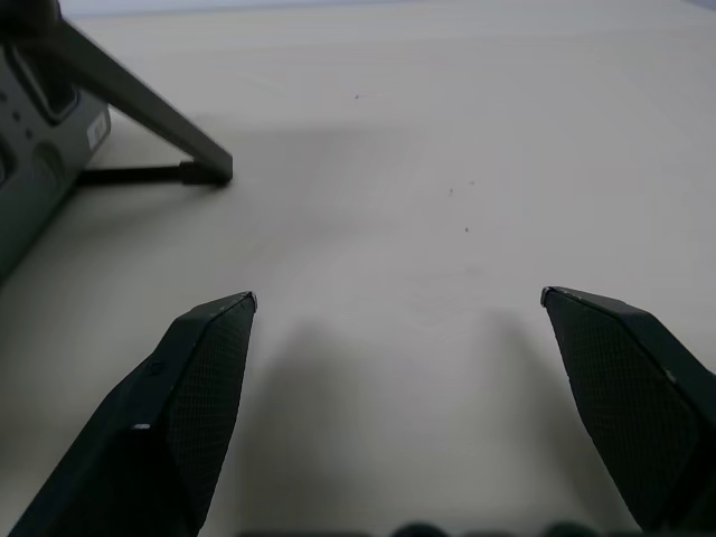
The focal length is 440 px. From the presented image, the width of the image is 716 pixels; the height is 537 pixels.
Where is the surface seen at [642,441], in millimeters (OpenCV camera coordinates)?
(45, 27, 68)

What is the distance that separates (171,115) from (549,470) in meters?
0.137

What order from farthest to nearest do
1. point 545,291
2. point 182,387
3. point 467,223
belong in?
point 467,223 → point 545,291 → point 182,387

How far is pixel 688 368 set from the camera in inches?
2.54

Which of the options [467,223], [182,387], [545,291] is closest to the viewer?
[182,387]

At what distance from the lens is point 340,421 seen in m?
0.102

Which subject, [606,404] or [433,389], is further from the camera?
[433,389]

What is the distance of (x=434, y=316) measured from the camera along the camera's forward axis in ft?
0.407

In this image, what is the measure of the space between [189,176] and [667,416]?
0.170 meters

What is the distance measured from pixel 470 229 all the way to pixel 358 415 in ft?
0.258

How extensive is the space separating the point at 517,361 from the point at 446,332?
19 mm

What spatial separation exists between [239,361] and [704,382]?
0.256 ft

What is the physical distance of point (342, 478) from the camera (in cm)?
9.3

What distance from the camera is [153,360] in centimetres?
6.8

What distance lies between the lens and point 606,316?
7.8cm

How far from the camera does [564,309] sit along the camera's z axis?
0.093m

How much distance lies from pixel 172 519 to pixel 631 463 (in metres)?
0.072

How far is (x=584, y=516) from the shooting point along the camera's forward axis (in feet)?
0.271

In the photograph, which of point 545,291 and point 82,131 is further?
point 82,131

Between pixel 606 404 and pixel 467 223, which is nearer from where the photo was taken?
pixel 606 404

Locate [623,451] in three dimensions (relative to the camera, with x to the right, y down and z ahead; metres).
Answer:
(0.045, 0.030, 0.072)

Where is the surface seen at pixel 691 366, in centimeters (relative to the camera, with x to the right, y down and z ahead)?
(5.1, 1.5, 6.5)

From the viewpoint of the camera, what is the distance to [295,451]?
0.316 feet
